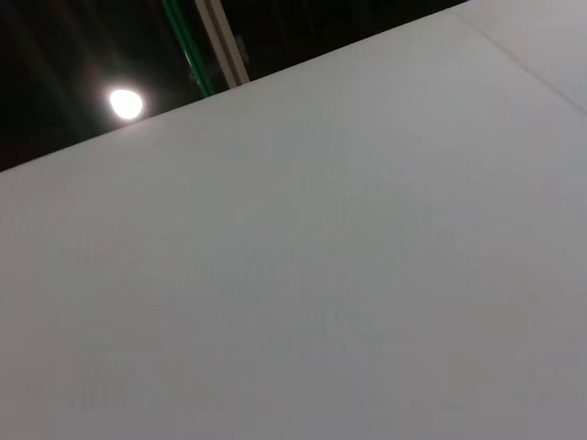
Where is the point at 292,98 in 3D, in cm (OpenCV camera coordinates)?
(-1.3, -21.5, 97.0)

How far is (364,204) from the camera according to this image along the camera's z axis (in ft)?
2.39

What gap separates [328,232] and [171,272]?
0.21m

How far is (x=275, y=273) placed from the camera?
67.9 centimetres

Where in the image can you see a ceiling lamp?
(126, 103)

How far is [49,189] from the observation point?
93.4 cm

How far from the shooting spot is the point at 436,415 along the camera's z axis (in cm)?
51.8

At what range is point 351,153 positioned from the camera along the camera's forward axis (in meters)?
0.81

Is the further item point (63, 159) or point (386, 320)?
point (63, 159)

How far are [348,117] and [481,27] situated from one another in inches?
12.82

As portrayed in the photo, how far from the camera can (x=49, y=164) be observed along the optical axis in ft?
3.27

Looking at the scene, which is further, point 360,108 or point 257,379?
point 360,108

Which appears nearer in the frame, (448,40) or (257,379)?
(257,379)

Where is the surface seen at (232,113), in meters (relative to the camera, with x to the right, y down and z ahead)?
(-0.118, -0.191, 0.980)

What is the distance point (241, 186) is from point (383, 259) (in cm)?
26.4

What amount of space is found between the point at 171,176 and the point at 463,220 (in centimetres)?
45.5

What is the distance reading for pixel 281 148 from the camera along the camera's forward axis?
0.86 metres

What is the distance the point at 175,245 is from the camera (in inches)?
29.81
